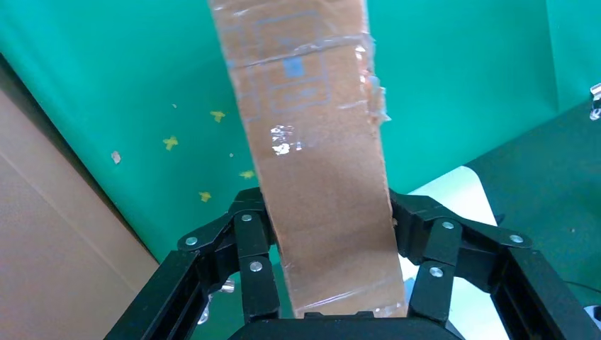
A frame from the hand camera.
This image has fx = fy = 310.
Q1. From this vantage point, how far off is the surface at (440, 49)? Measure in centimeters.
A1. 37.6 cm

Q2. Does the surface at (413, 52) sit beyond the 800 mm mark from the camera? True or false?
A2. False

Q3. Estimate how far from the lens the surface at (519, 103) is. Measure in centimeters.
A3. 42.4 cm

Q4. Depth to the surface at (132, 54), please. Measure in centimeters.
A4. 33.2 cm

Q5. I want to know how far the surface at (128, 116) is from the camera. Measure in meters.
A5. 0.353 m

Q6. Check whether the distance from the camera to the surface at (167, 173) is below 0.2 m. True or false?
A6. False

